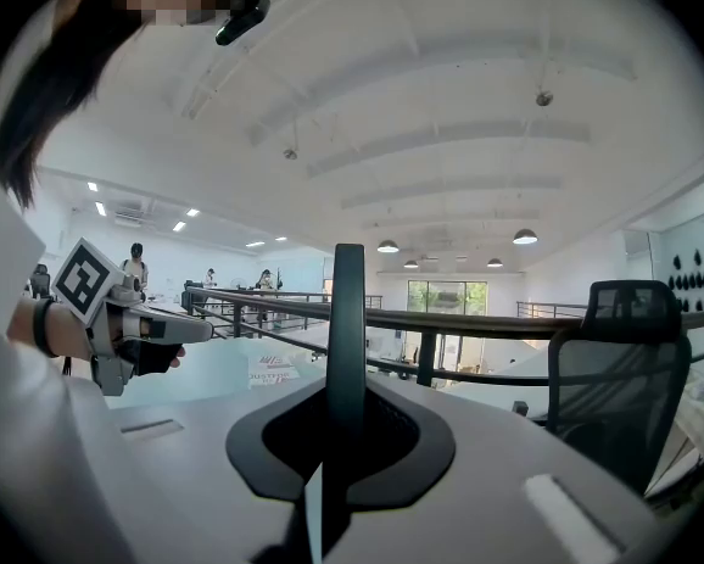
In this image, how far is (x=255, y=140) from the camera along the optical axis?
2.338 m

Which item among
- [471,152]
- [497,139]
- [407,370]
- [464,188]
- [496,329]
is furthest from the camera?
[464,188]

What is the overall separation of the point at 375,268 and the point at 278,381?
245.09 inches

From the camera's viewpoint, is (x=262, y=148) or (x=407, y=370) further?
(x=262, y=148)

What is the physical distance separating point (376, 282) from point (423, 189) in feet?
11.928

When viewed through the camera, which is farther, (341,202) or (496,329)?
(341,202)

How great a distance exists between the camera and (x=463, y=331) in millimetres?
588

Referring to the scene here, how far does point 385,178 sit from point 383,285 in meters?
3.796

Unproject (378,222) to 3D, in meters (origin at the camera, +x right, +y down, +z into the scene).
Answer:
(0.737, -1.678, 5.004)

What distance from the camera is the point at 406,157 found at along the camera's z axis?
2.989 meters

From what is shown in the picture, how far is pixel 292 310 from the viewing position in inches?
38.43

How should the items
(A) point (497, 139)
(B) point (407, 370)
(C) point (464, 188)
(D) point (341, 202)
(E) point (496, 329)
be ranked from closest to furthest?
(E) point (496, 329)
(B) point (407, 370)
(A) point (497, 139)
(C) point (464, 188)
(D) point (341, 202)

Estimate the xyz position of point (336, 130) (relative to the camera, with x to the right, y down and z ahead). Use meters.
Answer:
(-0.233, -2.395, 2.427)

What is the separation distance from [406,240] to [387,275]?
1450 mm

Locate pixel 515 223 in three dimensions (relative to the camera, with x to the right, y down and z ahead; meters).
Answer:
(4.380, -1.555, 3.853)

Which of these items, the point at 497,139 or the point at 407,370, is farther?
the point at 497,139

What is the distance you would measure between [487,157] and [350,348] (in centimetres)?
409.9

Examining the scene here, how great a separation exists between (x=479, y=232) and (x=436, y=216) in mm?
1521

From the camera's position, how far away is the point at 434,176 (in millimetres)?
3330

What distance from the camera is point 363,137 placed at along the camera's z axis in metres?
2.648

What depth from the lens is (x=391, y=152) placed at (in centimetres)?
277.5

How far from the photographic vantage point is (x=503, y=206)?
354.6 centimetres

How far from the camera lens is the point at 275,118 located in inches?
78.09
